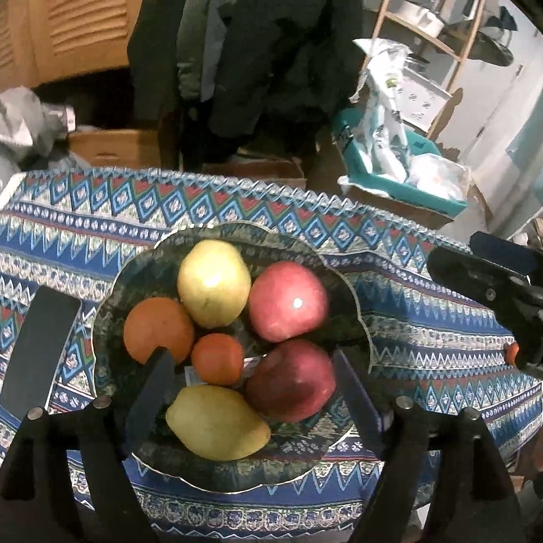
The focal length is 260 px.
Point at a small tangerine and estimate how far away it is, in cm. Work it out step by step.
Pixel: (216, 359)
Endpoints: (190, 357), (243, 361)
Span in pixels = √((243 - 190)² + (361 - 357)²) = 53 px
Physical span ≈ 4.4 cm
Distance from the camera = focal length × physical span / span in pixels = 260 × 4.4 / 53 = 21.6 cm
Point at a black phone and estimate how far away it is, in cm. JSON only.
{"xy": [39, 347], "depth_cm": 20.1}
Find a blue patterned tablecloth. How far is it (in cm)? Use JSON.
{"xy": [87, 217], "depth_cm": 27.3}
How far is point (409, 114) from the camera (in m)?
0.53
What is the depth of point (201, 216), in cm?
29.7
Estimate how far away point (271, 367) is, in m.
0.19
